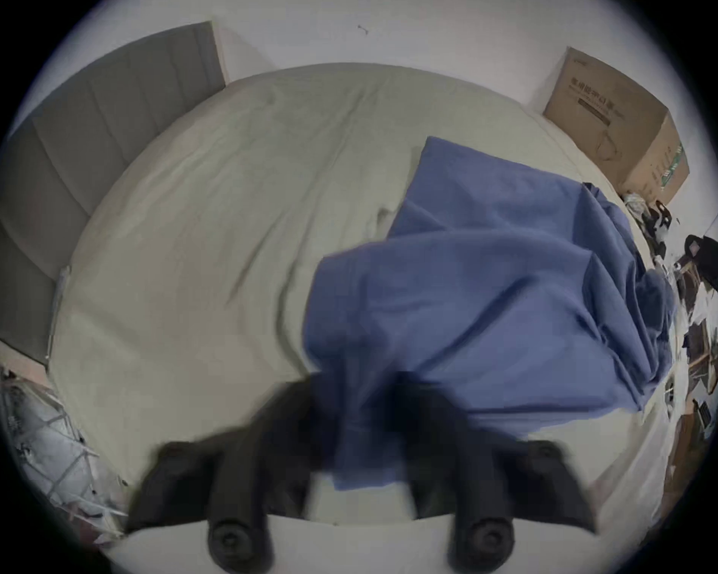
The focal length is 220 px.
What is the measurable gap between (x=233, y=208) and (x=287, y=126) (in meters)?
0.163

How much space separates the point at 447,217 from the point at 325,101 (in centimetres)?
30.3

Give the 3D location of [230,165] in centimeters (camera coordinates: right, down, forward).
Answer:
(-14.8, -14.0, 19.5)

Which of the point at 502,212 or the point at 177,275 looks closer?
the point at 177,275

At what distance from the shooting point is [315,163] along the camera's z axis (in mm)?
189

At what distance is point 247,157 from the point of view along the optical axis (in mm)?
200

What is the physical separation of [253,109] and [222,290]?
0.374m

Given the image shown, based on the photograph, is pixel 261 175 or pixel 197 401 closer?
pixel 197 401

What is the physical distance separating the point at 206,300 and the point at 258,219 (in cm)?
7.9

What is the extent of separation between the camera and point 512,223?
0.183m

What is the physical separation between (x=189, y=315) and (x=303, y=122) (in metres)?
0.278

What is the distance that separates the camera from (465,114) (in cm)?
28.8

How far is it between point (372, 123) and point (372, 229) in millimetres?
193

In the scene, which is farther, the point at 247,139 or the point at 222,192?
the point at 247,139

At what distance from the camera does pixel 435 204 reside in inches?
7.53

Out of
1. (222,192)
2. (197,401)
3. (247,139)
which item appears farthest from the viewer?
(247,139)

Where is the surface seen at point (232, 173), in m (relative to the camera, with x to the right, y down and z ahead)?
(-0.138, -0.125, 0.188)

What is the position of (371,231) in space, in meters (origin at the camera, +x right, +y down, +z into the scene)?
(0.009, -0.042, 0.157)

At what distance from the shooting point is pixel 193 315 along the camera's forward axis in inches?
5.23

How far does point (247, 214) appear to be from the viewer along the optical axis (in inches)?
6.44

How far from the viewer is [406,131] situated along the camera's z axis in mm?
227

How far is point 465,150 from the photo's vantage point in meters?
0.226

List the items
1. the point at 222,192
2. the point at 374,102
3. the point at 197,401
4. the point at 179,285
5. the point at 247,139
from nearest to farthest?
1. the point at 197,401
2. the point at 179,285
3. the point at 222,192
4. the point at 247,139
5. the point at 374,102
